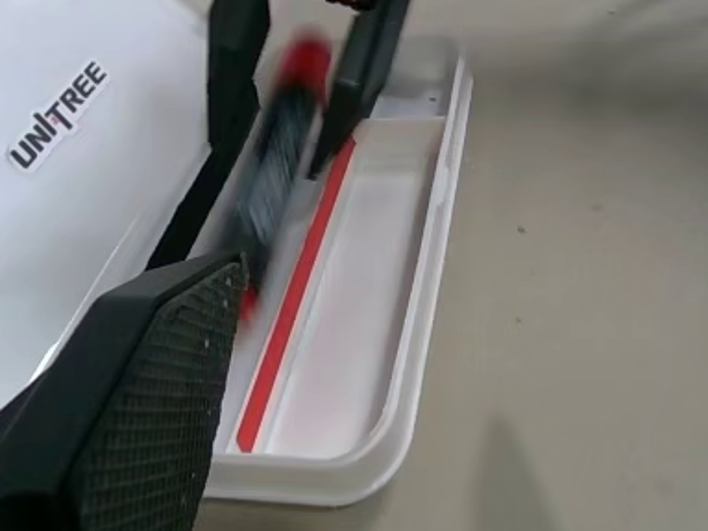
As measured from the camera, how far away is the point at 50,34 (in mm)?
268

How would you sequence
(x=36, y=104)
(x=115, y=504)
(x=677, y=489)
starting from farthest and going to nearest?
(x=36, y=104)
(x=677, y=489)
(x=115, y=504)

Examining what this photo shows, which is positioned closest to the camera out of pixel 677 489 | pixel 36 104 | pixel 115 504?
pixel 115 504

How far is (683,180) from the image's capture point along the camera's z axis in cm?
24.6

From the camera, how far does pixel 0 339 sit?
220mm

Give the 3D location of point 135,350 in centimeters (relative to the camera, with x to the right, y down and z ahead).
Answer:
(-2.0, 0.8, 7.1)

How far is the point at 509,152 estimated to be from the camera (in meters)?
0.270

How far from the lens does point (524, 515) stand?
0.178 metres

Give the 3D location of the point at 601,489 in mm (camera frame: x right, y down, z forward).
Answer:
(62, 56, 178)

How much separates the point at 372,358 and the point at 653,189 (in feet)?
0.384

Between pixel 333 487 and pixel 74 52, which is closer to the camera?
pixel 333 487

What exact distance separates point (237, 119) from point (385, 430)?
0.377ft

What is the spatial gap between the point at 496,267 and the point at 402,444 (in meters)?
0.071

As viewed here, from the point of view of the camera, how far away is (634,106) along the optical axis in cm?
27.8

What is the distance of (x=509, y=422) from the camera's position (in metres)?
0.195

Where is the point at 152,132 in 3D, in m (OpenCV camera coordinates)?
(-0.075, -0.050, 0.280)

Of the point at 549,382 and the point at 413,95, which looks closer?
the point at 549,382

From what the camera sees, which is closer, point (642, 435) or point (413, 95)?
point (642, 435)

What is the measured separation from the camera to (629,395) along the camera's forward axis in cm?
19.3

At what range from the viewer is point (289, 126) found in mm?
263

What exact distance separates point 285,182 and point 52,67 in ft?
0.301

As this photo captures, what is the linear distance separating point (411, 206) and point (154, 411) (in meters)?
0.186

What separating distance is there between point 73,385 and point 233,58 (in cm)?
16.8
